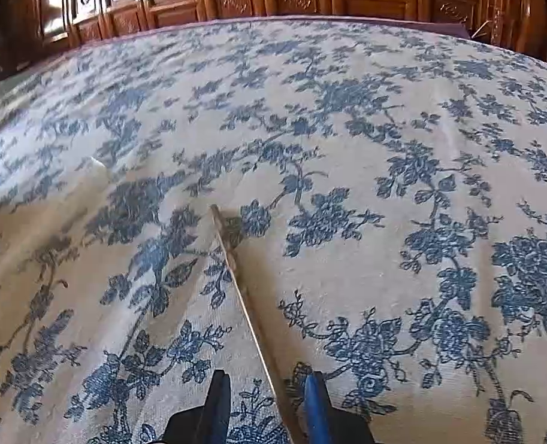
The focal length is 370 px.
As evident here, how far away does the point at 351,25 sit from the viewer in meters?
0.495

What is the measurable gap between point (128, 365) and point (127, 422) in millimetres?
25

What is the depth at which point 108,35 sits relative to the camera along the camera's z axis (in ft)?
4.394

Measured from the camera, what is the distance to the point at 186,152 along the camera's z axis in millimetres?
258

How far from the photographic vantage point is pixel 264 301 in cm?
15.7

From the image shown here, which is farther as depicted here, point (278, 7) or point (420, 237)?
point (278, 7)

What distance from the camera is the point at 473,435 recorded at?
103 mm

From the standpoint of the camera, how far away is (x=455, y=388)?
0.118 meters

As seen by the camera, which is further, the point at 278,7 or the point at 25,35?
the point at 25,35

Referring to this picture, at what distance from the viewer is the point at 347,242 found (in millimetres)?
178

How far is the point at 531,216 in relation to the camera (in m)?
0.181

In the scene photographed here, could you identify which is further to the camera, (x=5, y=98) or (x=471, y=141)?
(x=5, y=98)

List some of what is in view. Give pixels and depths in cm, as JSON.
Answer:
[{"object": "single wooden chopstick", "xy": [246, 302], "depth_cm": 15.8}]

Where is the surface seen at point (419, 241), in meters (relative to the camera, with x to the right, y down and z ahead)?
(0.073, 0.008, 0.174)

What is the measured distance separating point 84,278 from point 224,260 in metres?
0.080

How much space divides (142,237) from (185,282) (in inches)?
1.85

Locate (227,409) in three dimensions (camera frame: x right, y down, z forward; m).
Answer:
(-0.014, 0.055, 0.098)

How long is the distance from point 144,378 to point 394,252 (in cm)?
12.7
